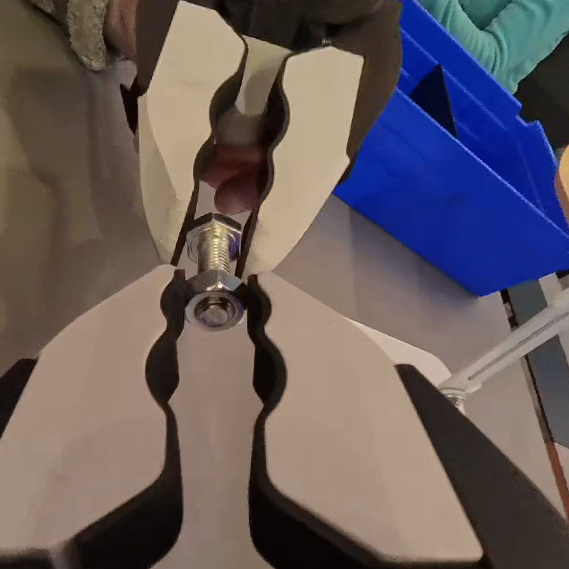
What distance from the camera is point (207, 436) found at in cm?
25.4

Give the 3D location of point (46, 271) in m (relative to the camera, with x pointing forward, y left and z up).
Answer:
(0.235, 0.117, 0.006)

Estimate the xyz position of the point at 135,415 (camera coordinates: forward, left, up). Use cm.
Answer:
(8.0, 2.5, -2.1)

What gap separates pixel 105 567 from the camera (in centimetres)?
6.4

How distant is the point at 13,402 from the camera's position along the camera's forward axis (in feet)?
0.26

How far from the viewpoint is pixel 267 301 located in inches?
4.48

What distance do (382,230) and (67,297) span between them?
31.8cm

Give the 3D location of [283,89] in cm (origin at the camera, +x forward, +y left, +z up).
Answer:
(17.7, 0.2, 6.5)

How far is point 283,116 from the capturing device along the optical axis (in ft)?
0.58

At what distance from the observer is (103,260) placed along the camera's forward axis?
0.859 ft

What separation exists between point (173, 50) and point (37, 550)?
0.516ft

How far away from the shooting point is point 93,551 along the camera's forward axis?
6.1cm

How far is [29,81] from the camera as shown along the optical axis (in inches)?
11.20

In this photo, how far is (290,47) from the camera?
20.0cm
